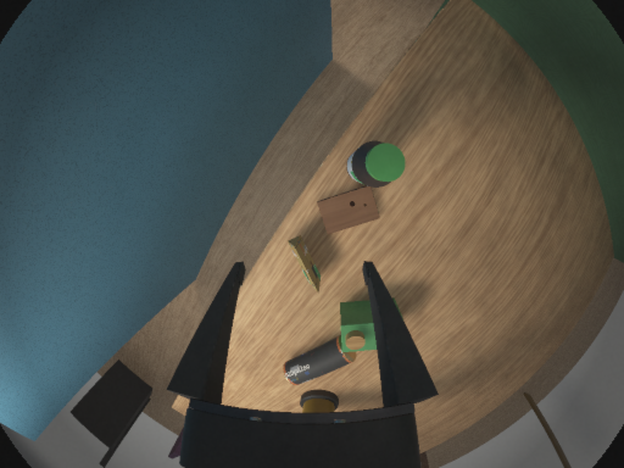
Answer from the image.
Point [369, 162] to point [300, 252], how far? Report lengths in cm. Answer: 17
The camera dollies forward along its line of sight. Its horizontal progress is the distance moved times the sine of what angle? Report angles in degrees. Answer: 16
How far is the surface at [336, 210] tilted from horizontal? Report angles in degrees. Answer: 0
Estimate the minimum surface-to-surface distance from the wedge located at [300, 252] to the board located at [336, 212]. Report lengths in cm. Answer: 4
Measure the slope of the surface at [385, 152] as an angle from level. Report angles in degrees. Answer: 0
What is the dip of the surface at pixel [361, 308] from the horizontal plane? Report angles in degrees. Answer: 90
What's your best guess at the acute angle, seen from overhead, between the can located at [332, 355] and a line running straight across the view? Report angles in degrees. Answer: 38
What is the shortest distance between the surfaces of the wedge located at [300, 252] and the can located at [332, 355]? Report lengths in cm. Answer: 11
